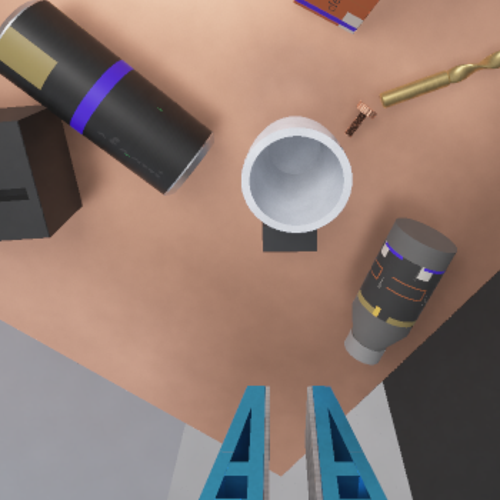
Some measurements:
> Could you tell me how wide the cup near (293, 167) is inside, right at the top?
2.1in
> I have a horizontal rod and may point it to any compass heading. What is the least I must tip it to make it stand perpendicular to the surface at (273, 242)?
90 deg
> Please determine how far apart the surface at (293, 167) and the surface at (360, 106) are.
2.5in
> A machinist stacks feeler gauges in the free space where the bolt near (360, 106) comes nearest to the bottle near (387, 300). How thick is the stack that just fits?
2.7in
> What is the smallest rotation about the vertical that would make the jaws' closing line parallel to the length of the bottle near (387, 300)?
70 deg
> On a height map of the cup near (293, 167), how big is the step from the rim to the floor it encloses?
2.8in
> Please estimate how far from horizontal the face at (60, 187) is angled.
90 deg
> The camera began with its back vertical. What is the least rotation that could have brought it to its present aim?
63 deg
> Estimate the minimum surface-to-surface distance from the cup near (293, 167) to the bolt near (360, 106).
0.5in
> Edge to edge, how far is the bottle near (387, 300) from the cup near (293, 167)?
2.3in
